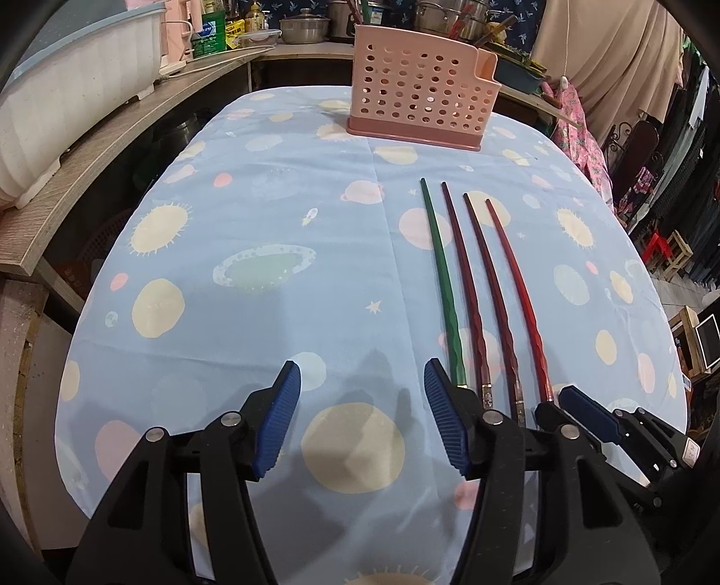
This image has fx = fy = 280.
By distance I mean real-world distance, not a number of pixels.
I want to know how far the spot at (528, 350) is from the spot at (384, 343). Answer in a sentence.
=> I get 10.5 cm.
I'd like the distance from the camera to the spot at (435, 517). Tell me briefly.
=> 10.8 cm.
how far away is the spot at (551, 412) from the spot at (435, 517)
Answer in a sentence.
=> They're about 9.0 cm apart.
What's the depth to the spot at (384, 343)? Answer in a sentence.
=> That's 16.4 cm.
